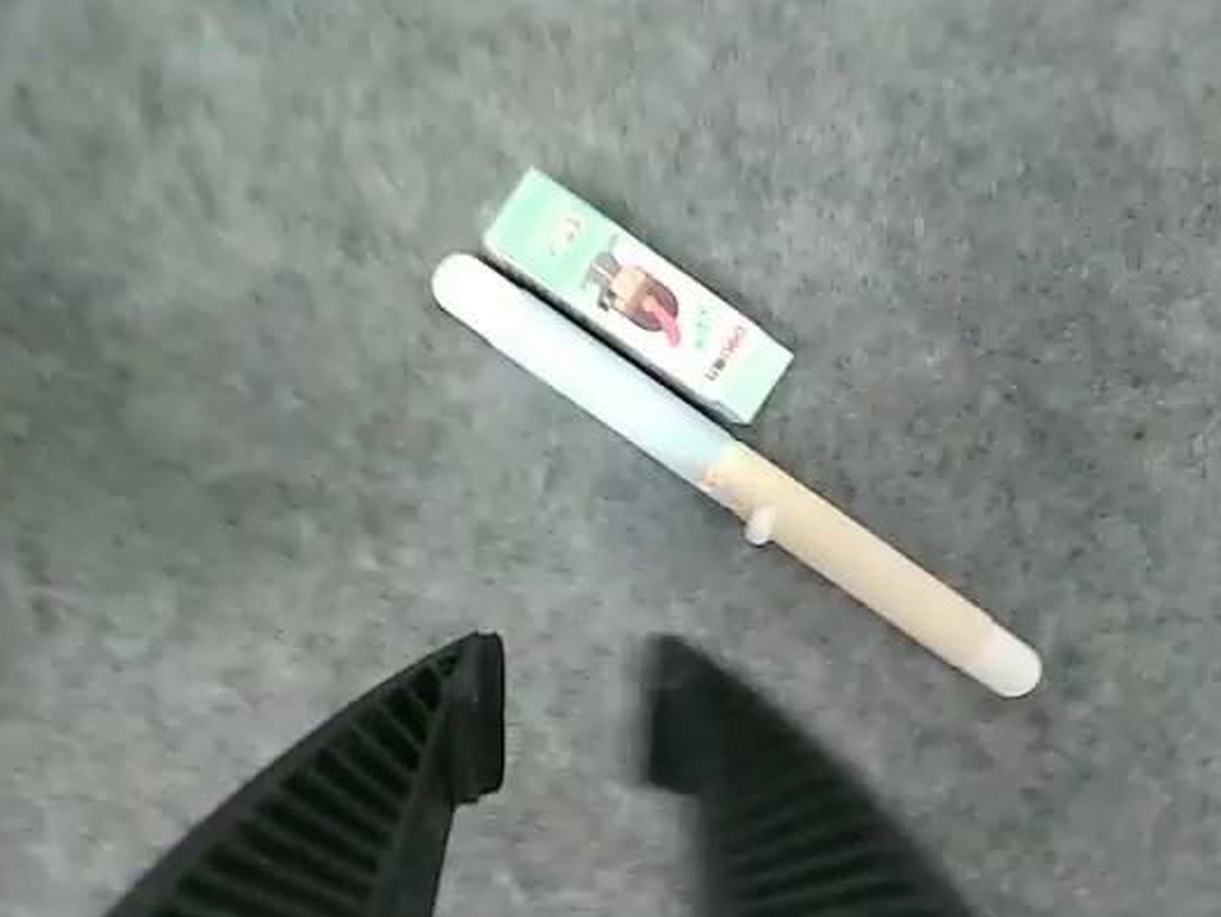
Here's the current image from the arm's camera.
Looking at the picture, what's the actual width of the white pen-like stick at pixel <781, 509> in millimetres?
Answer: Around 12 millimetres across.
Which is greater in size, the white pen-like stick at pixel <781, 509> or the small green box at pixel <553, 240>?
Answer: The white pen-like stick wins.
Range to the white pen-like stick at pixel <781, 509> in millimetres?
Answer: Maybe 203 millimetres.
Looking at the small green box at pixel <553, 240>, how wide is it in millimetres?
Answer: 18 millimetres wide.
